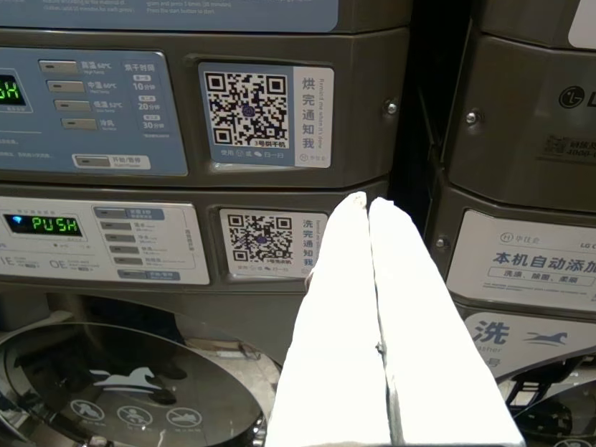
Looking at the picture, what's the actual width of the QR sticker seen at (246, 94)? No need to be exact. Don't use digits. Six centimetres.
From the camera, how far is the QR sticker seen at (246, 94)? No need to be exact. Don't use digits. Thirty-five centimetres.
